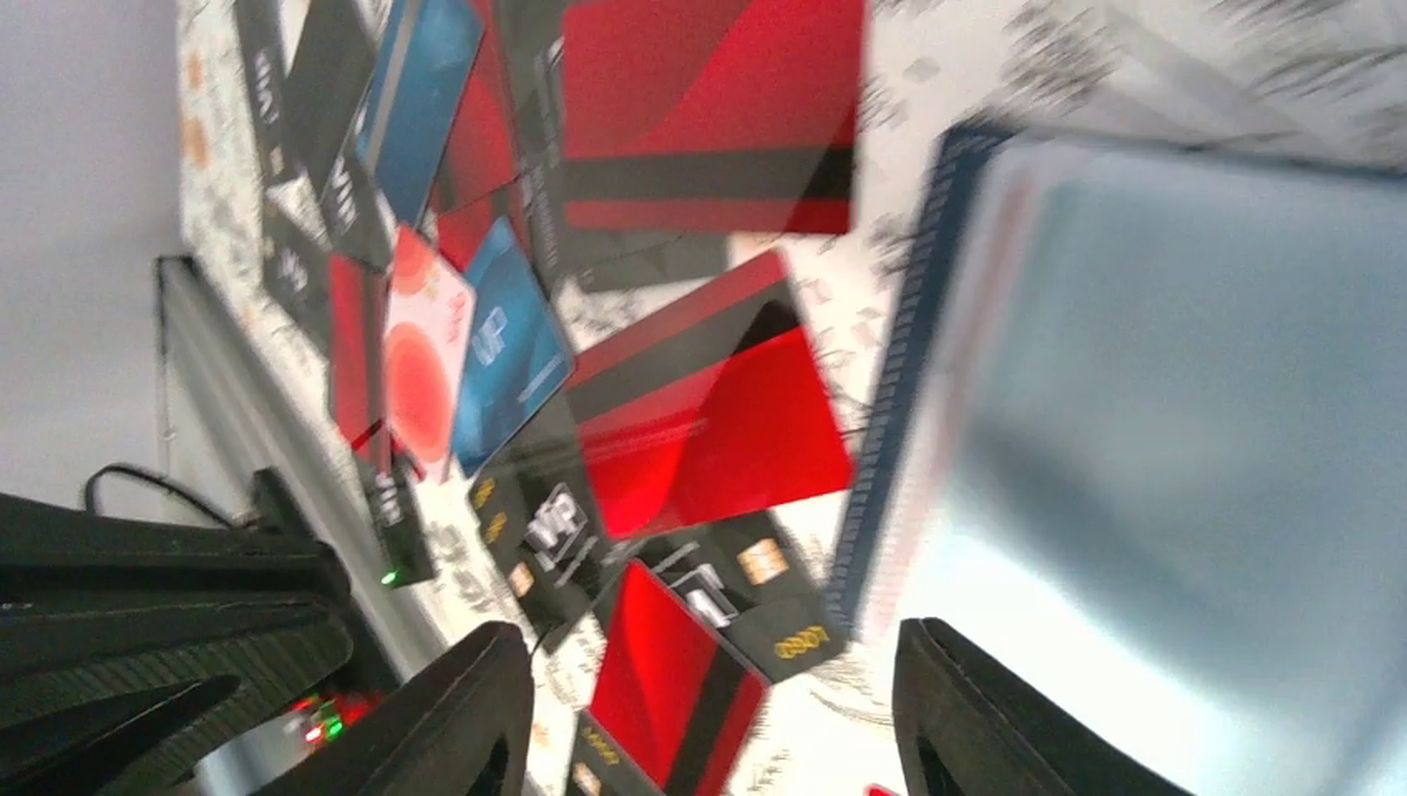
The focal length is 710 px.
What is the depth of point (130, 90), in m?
0.427
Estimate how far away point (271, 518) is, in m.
0.394
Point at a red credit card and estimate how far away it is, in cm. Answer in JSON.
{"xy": [696, 393], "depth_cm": 17.6}
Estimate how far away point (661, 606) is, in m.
0.198
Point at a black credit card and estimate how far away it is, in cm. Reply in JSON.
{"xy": [559, 563], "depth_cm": 22.7}
